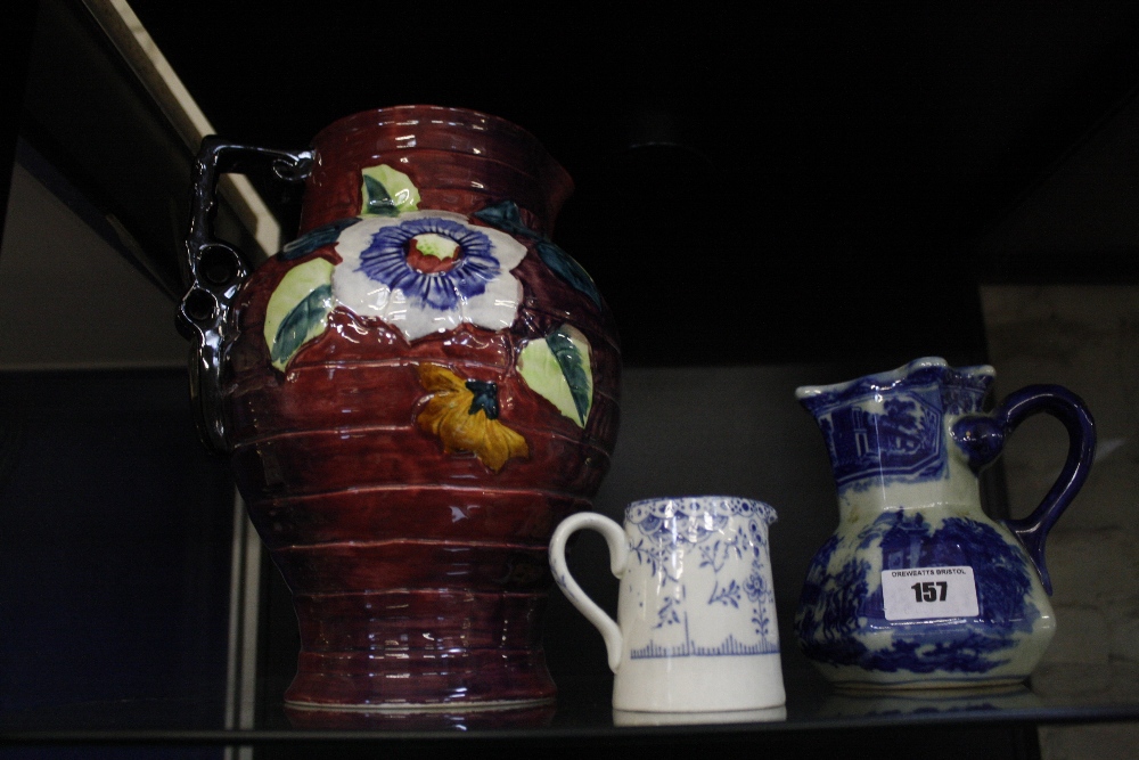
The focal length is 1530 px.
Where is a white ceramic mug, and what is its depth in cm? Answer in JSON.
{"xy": [685, 603], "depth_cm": 62.3}
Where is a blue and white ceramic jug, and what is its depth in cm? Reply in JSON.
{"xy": [929, 531], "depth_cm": 69.0}
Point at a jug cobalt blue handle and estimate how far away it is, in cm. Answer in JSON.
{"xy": [1071, 476], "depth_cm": 71.6}
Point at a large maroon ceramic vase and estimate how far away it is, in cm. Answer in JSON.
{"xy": [409, 402], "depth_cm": 63.3}
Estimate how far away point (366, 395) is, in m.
0.633
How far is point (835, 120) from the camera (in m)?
0.822
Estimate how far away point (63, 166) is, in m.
0.738
